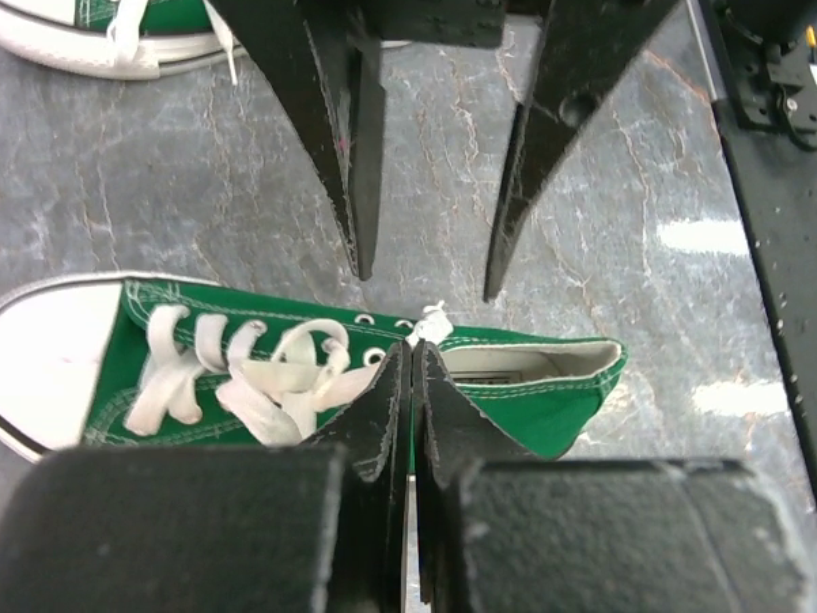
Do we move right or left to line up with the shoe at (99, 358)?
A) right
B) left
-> B
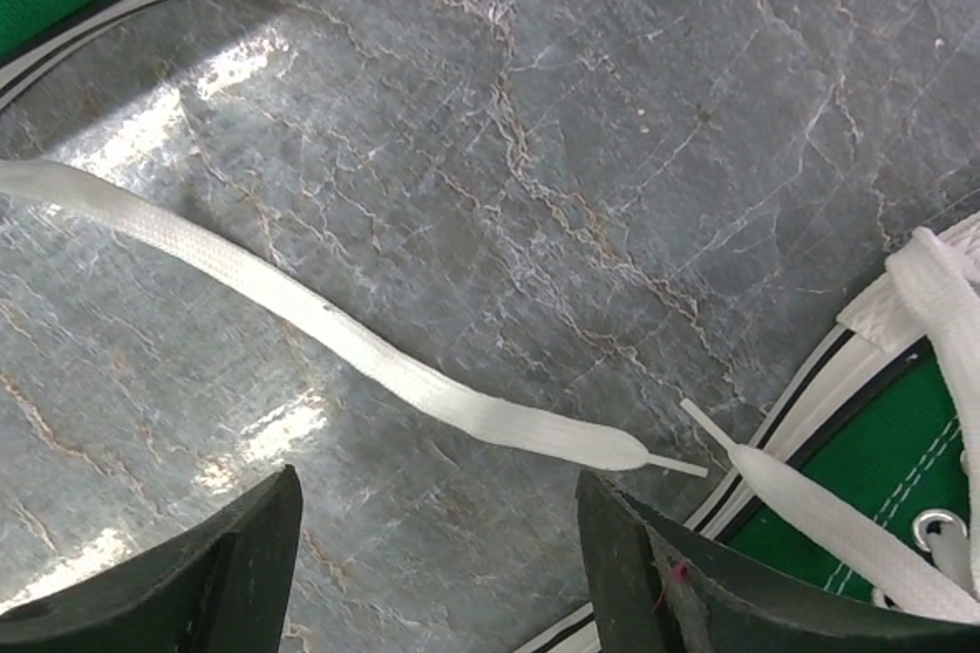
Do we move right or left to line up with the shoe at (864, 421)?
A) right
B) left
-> A
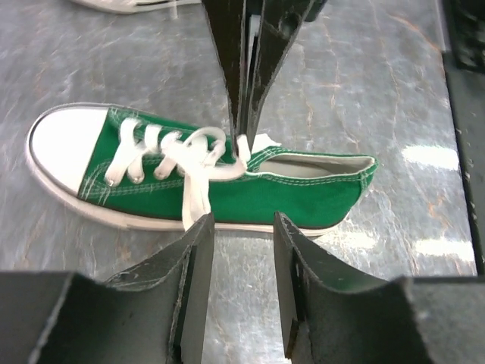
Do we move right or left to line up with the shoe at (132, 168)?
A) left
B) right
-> A
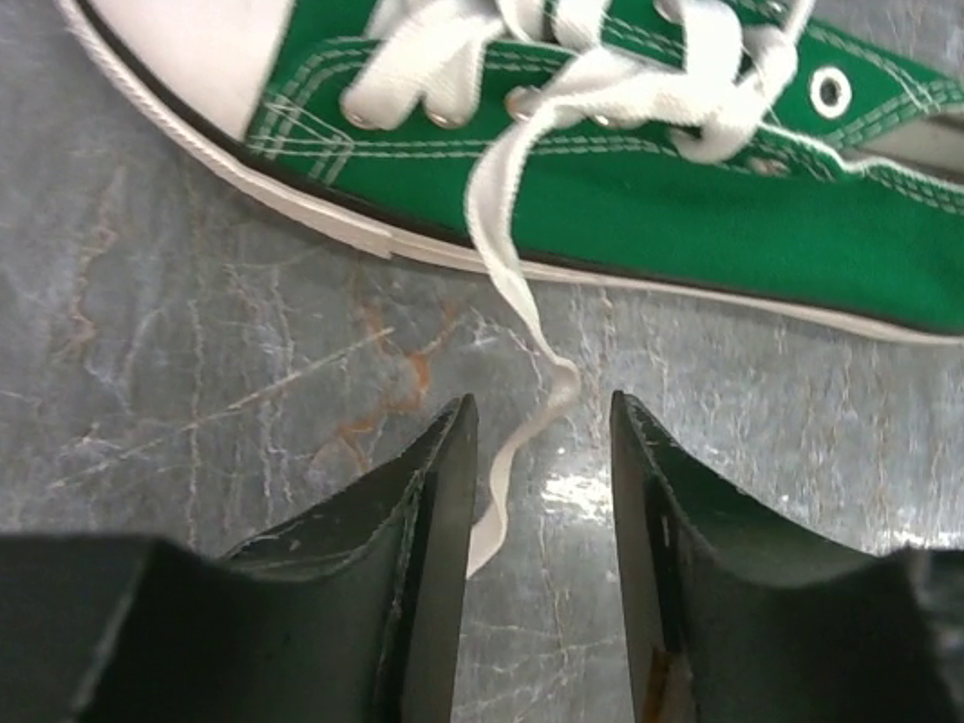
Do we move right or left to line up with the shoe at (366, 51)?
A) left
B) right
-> A
